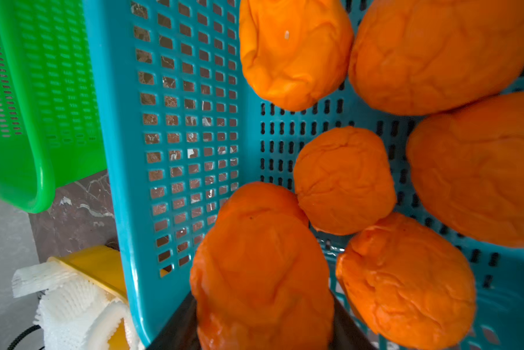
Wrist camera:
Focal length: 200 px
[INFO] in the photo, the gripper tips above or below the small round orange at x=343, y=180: below
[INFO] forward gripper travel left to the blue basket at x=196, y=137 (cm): 8.0
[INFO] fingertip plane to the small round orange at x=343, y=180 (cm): 2.7
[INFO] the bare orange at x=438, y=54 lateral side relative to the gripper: right
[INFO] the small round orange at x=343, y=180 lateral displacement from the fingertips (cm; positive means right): 4.3
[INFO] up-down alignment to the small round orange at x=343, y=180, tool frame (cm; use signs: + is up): 4.1
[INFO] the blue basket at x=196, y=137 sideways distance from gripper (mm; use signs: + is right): -48
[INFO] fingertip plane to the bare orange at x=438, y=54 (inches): 0.9
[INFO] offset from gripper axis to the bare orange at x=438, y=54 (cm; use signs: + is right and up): (6.7, 9.3)
